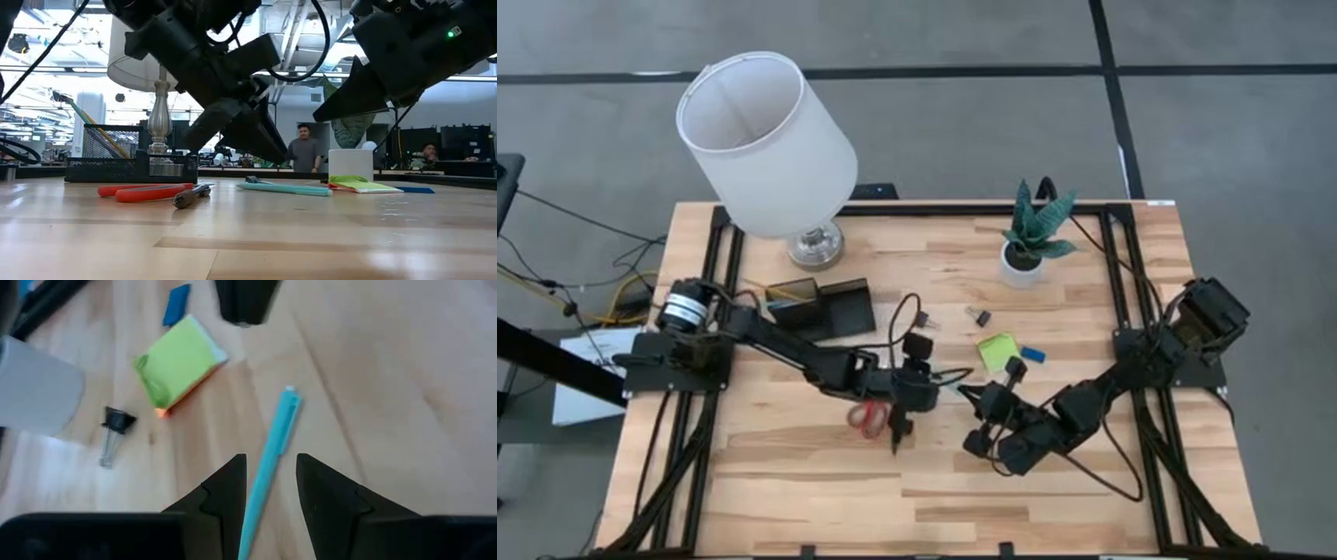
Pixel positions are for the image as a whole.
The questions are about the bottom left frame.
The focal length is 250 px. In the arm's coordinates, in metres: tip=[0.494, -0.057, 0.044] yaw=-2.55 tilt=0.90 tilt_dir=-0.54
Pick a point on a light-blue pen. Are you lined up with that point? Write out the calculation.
Light-blue pen: at (271, 451)
Spot straight below the gripper: (303, 484)
Error right in the image: about -0.017 m
Error up in the image: about 0.021 m
Image right, in the arm's axes = (cos(yaw), sin(yaw)) = (cos(-2.55), sin(-2.55)) = (-0.830, -0.558)
Image up, in the arm's axes = (-sin(yaw), cos(yaw)) = (0.558, -0.830)
Move = error right * image right + error up * image up = -0.017 * (-0.830, -0.558) + 0.021 * (0.558, -0.830) = (0.026, -0.008) m
New position = tip + move = (0.494, -0.057) + (0.026, -0.008) = (0.520, -0.065) m
Distance to move = sqrt(0.026^2 + (-0.008)^2) = 0.027 m
Lined up (within 0.02 m)? 0.027 >= 0.02, so no
